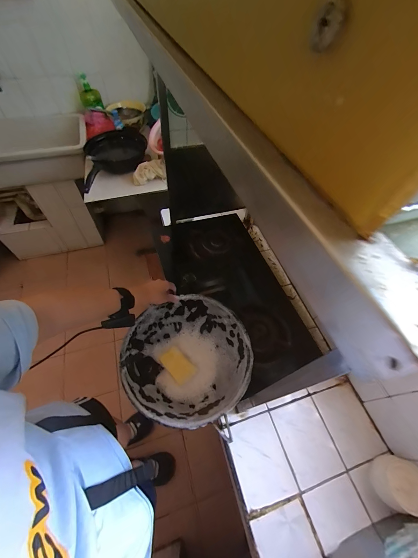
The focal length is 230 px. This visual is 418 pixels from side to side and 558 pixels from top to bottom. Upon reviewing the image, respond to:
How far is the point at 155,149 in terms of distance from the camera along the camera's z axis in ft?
3.790

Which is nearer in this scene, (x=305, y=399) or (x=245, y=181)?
(x=305, y=399)

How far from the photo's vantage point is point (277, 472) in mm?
628

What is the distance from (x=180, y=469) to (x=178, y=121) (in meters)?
1.438

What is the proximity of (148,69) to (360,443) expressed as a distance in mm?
1924

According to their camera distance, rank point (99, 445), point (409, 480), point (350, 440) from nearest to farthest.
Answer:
point (99, 445), point (409, 480), point (350, 440)

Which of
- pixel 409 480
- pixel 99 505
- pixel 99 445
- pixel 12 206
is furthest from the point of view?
pixel 12 206

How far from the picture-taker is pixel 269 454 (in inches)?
25.51

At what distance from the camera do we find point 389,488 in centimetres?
57.0

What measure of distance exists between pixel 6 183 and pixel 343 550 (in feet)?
6.412

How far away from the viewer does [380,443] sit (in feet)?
2.254

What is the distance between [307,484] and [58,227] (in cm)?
189.9

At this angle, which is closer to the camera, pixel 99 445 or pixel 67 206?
pixel 99 445

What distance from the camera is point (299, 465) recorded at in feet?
2.122

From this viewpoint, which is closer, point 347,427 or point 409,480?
point 409,480

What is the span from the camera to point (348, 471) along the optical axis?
2.111 ft

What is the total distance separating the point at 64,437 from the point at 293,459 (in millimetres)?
592

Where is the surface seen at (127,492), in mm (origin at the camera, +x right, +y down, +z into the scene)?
(-154, 399, 437)

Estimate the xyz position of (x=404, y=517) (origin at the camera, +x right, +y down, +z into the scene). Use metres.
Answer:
(0.465, 0.568, 0.556)

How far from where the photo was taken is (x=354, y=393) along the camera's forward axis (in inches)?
29.75

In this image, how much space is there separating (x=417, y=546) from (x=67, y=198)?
6.251 ft

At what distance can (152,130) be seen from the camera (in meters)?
1.083

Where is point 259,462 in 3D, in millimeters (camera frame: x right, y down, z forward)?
(138, 503, 638)
